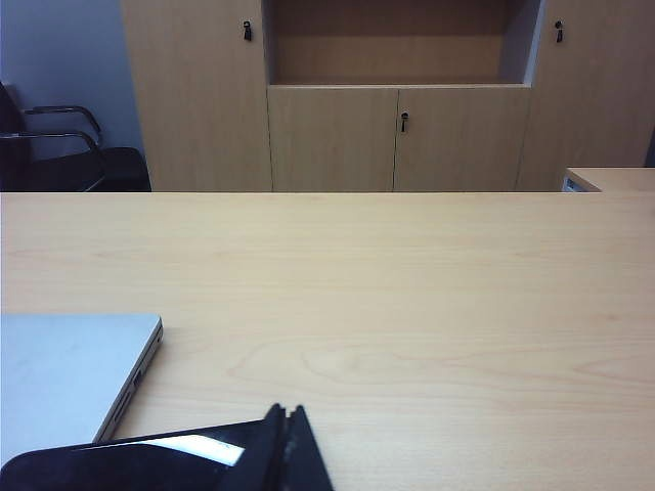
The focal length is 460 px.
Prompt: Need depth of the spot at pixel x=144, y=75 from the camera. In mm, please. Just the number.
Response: 1765

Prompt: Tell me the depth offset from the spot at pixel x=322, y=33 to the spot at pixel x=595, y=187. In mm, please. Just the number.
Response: -877

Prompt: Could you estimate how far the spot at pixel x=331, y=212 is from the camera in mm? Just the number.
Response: 660

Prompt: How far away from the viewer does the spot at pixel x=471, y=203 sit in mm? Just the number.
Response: 695

